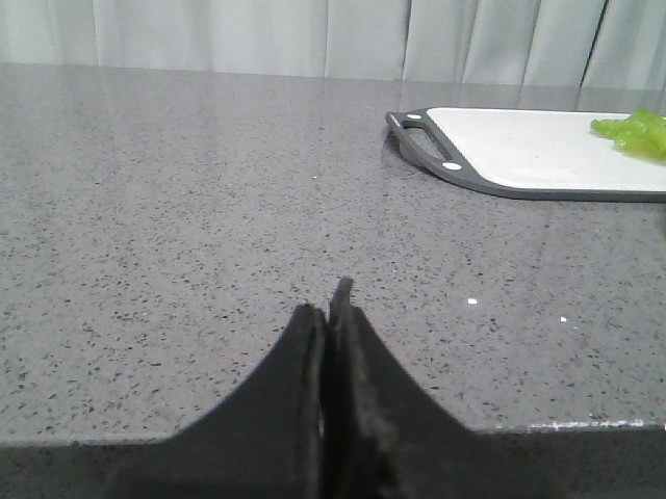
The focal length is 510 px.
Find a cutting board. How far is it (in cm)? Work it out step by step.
Pixel: (541, 151)
Opposite edges: (397, 150), (642, 158)
Size in the image = sqrt((642 - 397)**2 + (158 - 150)**2) = 245 px
True size ~ 22.3 cm
Depth = focal length * true size / size in the image = 510 * 22.3 / 245 = 46.4 cm
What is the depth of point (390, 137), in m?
0.503
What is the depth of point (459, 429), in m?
0.071
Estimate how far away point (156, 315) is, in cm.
23.5
